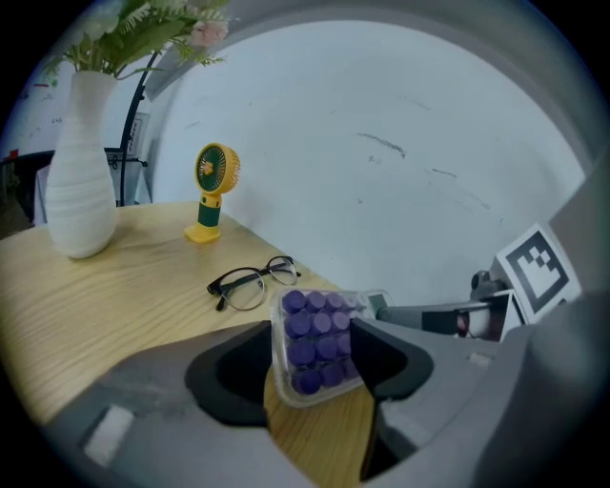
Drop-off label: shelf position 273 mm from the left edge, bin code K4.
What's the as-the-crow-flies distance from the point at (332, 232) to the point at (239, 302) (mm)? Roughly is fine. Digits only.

169

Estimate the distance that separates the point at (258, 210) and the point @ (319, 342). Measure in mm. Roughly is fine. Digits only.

261

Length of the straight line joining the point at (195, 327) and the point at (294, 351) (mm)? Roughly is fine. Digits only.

92

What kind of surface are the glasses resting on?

They are resting on a light wood-grain tabletop.

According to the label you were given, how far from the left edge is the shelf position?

273 mm

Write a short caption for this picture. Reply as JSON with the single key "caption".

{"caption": "A gripper around a clear container of purple-capped items, with glasses, a small handheld fan and a vase of flowers on a table"}

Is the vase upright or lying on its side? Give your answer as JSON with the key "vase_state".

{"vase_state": "upright"}

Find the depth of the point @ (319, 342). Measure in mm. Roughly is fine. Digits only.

88

